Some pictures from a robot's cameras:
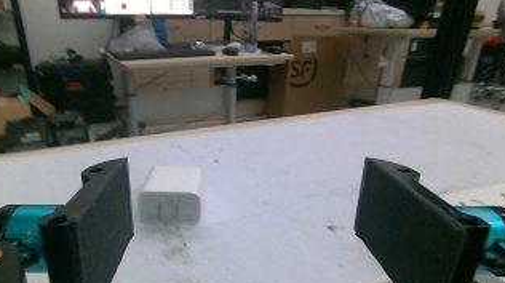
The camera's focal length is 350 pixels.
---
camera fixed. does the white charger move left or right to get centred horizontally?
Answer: Right.
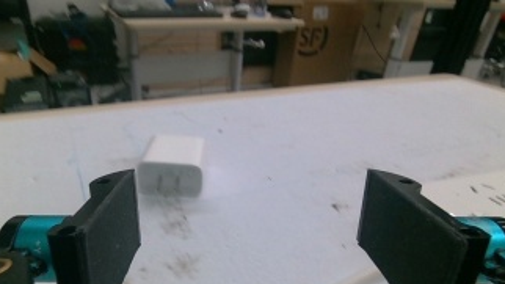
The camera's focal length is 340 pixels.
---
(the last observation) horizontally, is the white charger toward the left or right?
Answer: Left.
